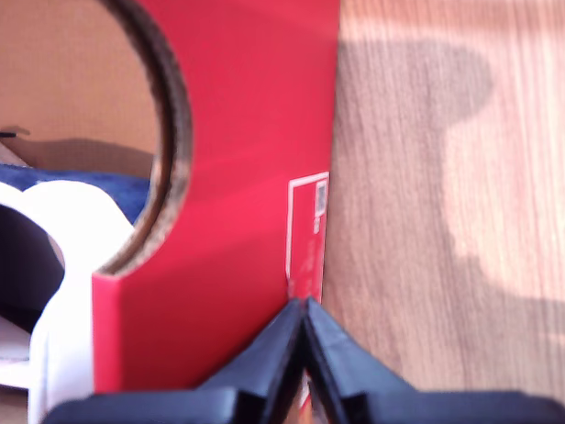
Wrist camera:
Which is farther out, pixel 295,327 or pixel 99,23? Use a full sentence.
Comparing pixel 295,327 with pixel 99,23, the object at greater depth is pixel 99,23.
Which is farther out, pixel 526,166 or pixel 218,218? Use a full sentence.
Comparing pixel 526,166 with pixel 218,218, the object at greater depth is pixel 526,166.
Which is farther out, pixel 286,95 or pixel 64,141? Use a full sentence.
Comparing pixel 286,95 with pixel 64,141, the object at greater depth is pixel 64,141.
What's the distance from my viewpoint to pixel 250,21 in centimetres? Use a full sentence.
As far as I can tell, pixel 250,21 is 8.7 centimeters from the camera.
What is the distance between pixel 286,95 and pixel 526,166, measured point to point in centimetres? Use a full sentence.
The distance of pixel 286,95 from pixel 526,166 is about 8.5 centimeters.
